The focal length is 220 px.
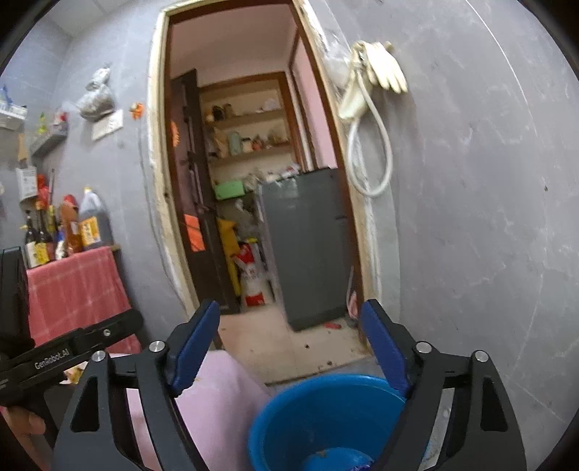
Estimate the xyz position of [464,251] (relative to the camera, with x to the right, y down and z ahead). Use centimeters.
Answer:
(46.3, 2.4, 44.7)

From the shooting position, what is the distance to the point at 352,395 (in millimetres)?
337

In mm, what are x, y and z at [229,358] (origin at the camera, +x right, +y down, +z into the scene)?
(-102, 207, 346)

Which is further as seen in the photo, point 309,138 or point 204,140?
point 309,138

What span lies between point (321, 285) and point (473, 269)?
856mm

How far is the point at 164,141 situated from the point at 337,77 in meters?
0.689

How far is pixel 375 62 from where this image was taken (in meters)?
0.455

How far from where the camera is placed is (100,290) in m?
0.517

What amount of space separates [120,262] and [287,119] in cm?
180.6

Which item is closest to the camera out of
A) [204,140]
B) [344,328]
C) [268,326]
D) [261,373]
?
[261,373]

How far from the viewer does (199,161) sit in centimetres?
145.8

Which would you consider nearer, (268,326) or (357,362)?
(357,362)

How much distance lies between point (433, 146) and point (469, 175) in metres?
0.144

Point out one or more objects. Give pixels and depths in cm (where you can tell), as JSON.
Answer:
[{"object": "red-covered shelf", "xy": [72, 286]}, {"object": "doorway", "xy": [253, 217]}, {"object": "grey fridge", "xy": [308, 246], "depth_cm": 116.0}]

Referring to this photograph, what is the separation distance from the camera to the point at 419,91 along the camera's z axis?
1.416 ft

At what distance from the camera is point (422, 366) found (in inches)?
2.40

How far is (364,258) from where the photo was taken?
2.734 feet

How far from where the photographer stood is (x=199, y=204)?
147.9 cm
